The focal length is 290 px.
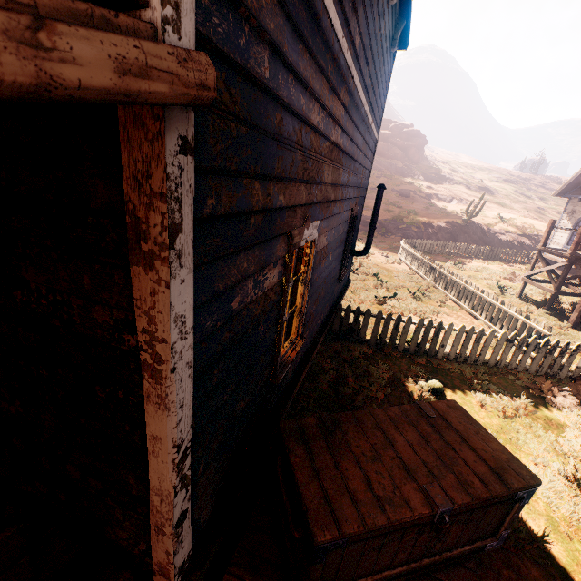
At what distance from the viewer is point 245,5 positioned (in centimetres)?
125

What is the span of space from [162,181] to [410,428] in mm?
2918

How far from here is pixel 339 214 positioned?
4.93 meters

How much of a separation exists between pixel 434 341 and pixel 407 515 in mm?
5993

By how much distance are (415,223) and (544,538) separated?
23179 millimetres

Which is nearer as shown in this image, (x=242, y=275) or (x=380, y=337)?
(x=242, y=275)

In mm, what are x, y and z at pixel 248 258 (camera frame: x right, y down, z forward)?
(-275, -210, 1895)

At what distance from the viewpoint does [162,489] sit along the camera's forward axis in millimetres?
1636

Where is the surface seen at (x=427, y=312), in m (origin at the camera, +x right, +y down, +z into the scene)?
(4.68, 0.76, 9.95)

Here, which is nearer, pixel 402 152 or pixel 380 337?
pixel 380 337

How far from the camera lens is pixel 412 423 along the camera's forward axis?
2840 millimetres

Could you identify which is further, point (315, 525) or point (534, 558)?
point (534, 558)

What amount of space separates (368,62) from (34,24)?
4.80 meters

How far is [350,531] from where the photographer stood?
1.89 m

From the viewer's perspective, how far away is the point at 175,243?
116cm

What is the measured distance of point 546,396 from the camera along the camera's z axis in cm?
634

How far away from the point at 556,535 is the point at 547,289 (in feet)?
35.5

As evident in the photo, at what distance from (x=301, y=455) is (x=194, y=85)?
8.15ft

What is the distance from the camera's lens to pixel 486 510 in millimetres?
2400

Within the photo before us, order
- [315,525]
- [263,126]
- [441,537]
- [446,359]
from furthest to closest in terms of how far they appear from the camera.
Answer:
[446,359]
[441,537]
[315,525]
[263,126]

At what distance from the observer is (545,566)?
341 cm

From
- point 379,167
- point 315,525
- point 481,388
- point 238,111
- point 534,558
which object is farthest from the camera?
point 379,167

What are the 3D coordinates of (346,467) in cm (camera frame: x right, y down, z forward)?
(44, 140, 231)
